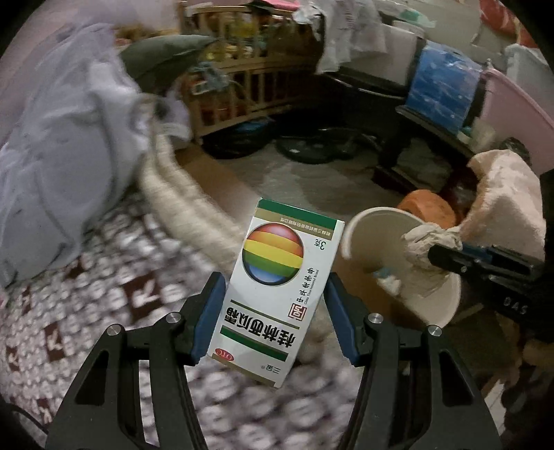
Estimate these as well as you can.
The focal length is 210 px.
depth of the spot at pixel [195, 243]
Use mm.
198 mm
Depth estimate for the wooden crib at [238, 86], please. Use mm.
828 mm
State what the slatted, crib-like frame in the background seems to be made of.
It seems to be made of wood.
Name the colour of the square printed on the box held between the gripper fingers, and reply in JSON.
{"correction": "The printed shape is a circle, not a square.", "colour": "multicoloured stripes"}
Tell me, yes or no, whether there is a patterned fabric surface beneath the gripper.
Yes, a dark and light patterned fabric lies beneath the gripper.
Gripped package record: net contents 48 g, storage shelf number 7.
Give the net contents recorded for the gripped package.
48 g
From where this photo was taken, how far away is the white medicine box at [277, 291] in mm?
102 mm
